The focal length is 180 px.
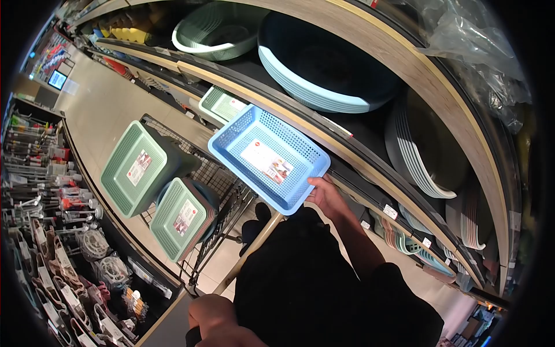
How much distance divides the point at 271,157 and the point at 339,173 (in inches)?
13.08

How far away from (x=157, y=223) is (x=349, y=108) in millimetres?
744

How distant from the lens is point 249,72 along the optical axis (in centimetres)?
40.6

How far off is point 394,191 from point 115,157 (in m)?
0.936

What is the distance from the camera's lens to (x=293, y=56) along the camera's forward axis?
0.348m

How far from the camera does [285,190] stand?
484mm

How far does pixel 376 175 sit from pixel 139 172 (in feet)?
2.598

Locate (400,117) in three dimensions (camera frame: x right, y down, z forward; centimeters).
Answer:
(25.0, -11.2, 26.0)

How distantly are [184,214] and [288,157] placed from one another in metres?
0.441

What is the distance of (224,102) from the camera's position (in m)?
0.707

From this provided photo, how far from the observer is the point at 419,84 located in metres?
0.105

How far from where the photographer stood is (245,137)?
0.509 metres

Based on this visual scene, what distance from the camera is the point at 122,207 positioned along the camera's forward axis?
1.634 feet

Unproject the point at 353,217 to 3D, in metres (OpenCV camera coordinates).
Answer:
(0.201, 0.101, 0.388)

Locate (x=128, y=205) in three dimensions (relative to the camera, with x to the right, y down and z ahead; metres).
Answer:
(-0.557, 0.120, 0.529)

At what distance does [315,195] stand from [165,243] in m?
0.578

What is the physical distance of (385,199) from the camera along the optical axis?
26.08 inches

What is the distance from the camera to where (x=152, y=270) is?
120.1cm
